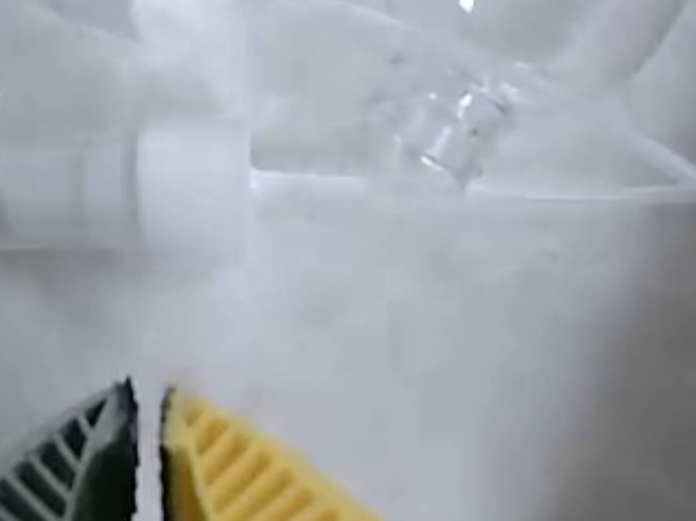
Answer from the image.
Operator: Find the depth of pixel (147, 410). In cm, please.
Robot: 15.4 centimeters.
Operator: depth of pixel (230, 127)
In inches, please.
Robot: 5.9 inches.
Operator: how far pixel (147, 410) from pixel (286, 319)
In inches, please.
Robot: 1.0 inches.
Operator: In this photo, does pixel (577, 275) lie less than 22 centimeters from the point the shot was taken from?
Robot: Yes.
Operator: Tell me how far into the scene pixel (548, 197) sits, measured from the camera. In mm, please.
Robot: 165 millimeters.
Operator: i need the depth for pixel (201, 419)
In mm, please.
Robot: 125 millimeters.
